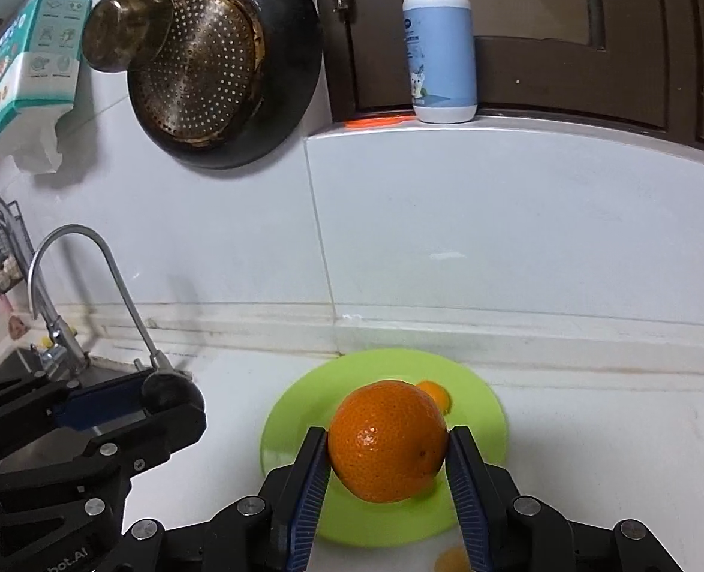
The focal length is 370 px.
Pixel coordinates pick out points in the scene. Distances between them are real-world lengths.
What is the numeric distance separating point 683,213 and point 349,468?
1.197 feet

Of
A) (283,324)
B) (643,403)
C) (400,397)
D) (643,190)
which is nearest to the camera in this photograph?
(400,397)

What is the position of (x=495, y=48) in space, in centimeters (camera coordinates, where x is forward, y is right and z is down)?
(29.0, 13.1, -24.1)

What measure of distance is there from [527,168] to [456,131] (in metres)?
0.068

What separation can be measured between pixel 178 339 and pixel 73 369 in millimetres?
249

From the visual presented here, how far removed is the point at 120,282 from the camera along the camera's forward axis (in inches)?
14.23

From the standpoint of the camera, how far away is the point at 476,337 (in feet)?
1.196

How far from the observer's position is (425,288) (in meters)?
0.370

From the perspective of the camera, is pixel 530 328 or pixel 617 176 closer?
pixel 617 176

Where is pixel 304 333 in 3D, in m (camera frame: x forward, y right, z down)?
(0.429, -0.056, 0.054)

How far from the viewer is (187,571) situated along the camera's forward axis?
0.058m

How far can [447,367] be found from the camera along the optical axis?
35.5 centimetres

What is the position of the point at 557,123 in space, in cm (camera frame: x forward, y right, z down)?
(28.7, 18.8, -16.3)

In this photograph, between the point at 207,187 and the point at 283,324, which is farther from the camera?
the point at 283,324

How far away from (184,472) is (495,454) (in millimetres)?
293

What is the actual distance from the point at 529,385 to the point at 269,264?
1.020 feet

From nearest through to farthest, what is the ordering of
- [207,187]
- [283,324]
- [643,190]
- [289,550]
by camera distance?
1. [289,550]
2. [643,190]
3. [207,187]
4. [283,324]

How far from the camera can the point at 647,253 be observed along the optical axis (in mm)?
273

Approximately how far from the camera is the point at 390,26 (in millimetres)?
305

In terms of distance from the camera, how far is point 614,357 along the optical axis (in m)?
0.321

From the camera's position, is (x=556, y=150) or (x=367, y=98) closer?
(x=556, y=150)

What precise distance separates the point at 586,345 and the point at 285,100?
37.5cm

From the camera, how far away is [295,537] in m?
0.065
